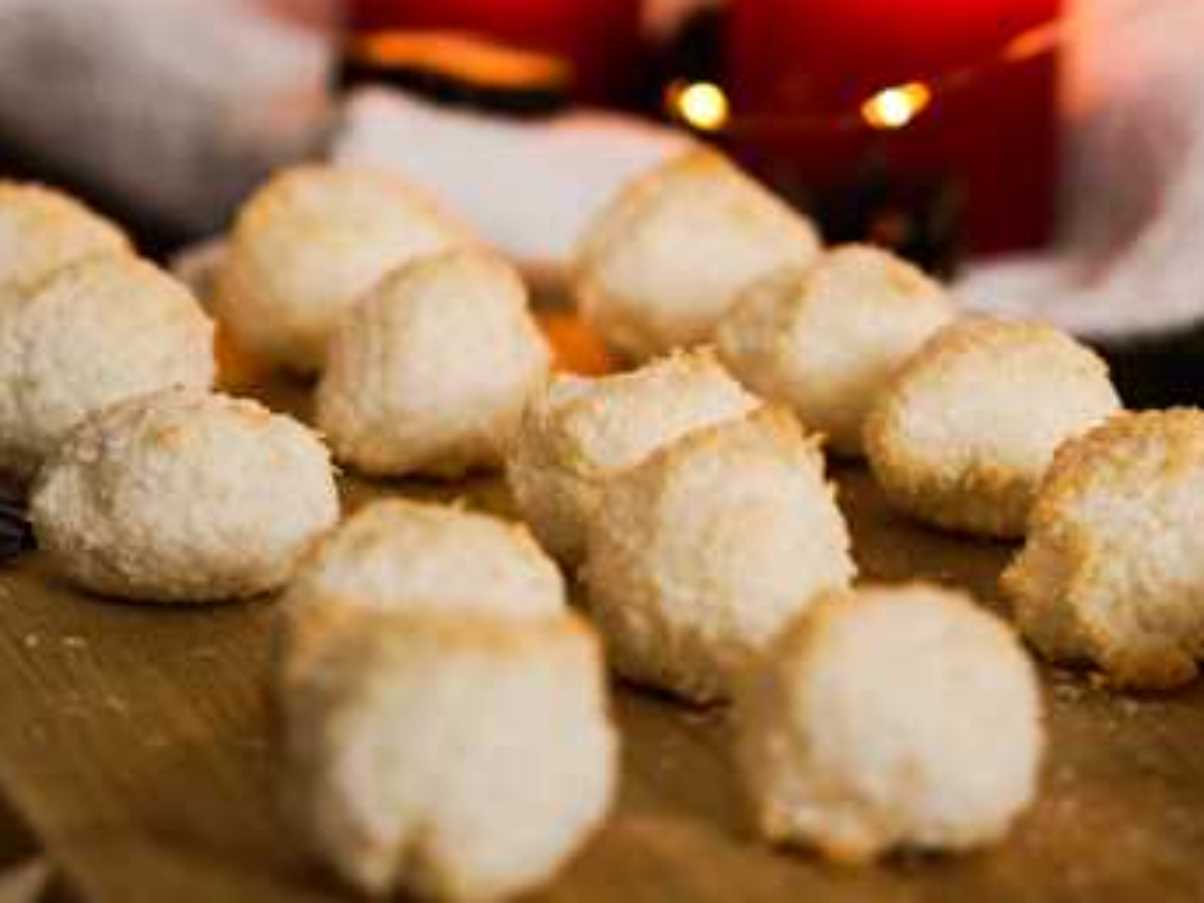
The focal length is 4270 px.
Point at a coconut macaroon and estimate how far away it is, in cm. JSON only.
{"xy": [449, 754], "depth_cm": 51.4}
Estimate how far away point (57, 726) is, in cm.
57.5
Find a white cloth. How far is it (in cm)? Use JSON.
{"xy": [1149, 103], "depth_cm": 93.1}
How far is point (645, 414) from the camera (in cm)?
64.0
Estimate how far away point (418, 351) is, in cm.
67.9
